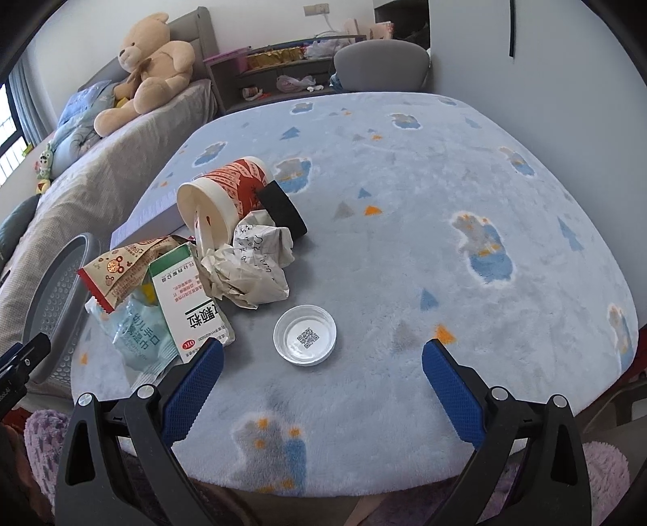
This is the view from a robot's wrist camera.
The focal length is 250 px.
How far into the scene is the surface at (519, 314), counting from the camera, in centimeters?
Somewhere near 14.7 cm.
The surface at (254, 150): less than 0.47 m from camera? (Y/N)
Y
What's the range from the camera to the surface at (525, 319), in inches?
5.6 in.
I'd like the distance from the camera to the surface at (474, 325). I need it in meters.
0.150 m.
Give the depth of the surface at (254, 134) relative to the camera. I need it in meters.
Looks like 0.389 m.
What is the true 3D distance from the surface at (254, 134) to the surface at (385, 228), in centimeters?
roughly 32.9 cm
